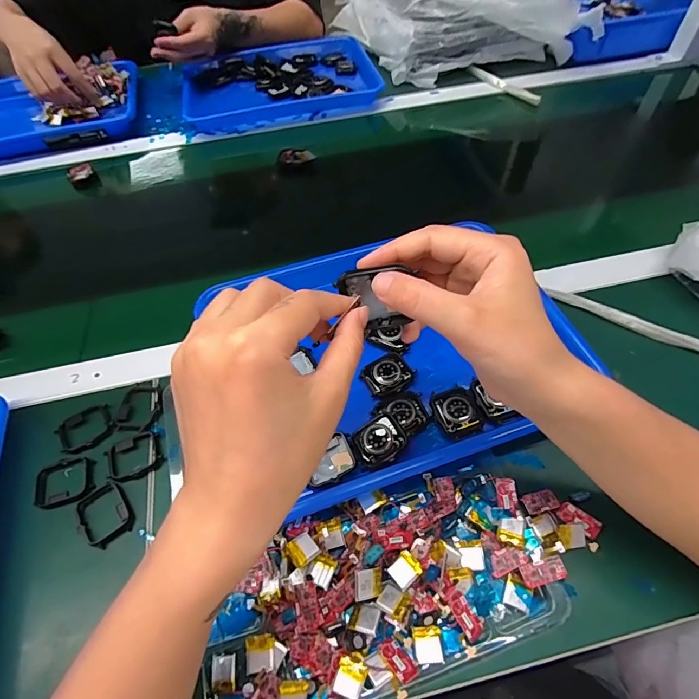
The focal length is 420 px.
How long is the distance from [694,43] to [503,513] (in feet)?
2.671

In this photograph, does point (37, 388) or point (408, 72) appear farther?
point (408, 72)

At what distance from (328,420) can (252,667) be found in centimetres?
19.8

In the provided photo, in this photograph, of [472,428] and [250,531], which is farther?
[472,428]

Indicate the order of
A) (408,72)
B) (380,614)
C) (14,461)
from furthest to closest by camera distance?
1. (408,72)
2. (14,461)
3. (380,614)

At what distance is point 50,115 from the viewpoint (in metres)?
0.704

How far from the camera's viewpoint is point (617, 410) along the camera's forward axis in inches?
8.70

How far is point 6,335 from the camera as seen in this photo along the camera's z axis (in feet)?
1.548

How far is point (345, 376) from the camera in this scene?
19.9cm

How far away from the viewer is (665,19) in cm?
65.8

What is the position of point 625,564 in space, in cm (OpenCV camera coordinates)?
(20.3, 15.8, 30.4)

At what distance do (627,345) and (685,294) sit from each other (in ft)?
0.344

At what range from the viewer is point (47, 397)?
0.403 metres

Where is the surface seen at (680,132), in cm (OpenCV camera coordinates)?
(59.5, -38.8, 75.6)

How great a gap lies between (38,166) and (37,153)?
0.77 inches

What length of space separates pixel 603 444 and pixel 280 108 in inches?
26.71

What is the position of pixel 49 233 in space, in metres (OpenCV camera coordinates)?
(-0.934, -0.359, 1.325)

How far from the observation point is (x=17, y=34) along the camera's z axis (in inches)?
24.85

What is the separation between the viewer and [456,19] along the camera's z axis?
0.677 meters

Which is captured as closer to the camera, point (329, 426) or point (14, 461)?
point (329, 426)

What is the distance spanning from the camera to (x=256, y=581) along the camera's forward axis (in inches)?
11.67

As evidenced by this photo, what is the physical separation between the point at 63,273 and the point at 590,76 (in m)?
1.516

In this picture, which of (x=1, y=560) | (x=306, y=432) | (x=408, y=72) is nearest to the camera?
(x=306, y=432)
